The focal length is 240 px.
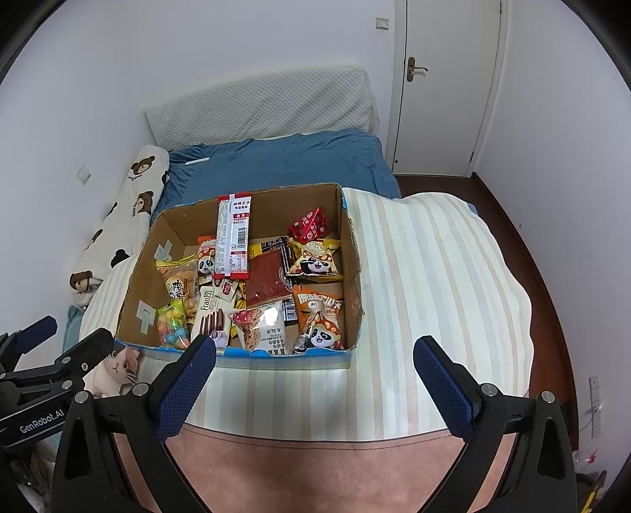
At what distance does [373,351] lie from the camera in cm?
30.4

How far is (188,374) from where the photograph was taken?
0.080 meters

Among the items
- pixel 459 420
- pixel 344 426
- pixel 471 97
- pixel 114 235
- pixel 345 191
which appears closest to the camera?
pixel 459 420

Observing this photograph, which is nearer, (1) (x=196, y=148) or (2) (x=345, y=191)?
(2) (x=345, y=191)

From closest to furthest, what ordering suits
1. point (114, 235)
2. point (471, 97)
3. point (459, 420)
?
point (459, 420)
point (114, 235)
point (471, 97)

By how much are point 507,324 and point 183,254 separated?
60.2cm

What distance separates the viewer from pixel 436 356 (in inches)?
3.42

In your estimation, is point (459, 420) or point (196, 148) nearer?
point (459, 420)

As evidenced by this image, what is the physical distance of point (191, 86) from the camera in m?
1.086

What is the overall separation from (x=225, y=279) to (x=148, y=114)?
1.623 metres

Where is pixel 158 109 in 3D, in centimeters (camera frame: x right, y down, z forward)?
(-102.4, -103.1, 112.1)

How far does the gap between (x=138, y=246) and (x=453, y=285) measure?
1.170 meters

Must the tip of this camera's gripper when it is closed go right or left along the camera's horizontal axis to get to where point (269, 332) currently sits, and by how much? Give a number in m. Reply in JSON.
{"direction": "left", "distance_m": 0.059}

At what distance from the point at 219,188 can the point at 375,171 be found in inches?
30.60

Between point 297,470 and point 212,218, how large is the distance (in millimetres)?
420

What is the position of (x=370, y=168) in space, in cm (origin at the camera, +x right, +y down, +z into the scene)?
(27.8, -47.2, 109.9)

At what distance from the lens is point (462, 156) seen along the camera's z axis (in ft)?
5.381

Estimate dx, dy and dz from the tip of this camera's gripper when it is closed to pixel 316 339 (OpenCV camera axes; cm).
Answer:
(0.3, 5.5, 16.4)

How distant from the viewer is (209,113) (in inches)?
48.49

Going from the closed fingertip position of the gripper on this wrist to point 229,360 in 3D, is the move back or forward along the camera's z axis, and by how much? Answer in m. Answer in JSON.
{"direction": "forward", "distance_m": 0.129}

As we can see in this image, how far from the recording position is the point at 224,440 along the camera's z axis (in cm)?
26.4

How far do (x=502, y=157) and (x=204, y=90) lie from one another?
215.7 centimetres

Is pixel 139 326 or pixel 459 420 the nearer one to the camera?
pixel 459 420

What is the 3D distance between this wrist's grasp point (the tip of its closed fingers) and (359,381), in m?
0.202

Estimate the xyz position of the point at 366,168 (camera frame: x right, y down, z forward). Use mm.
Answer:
(259, -470, 1102)

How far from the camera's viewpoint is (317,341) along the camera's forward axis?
0.958 feet

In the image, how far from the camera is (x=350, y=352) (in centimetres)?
22.4
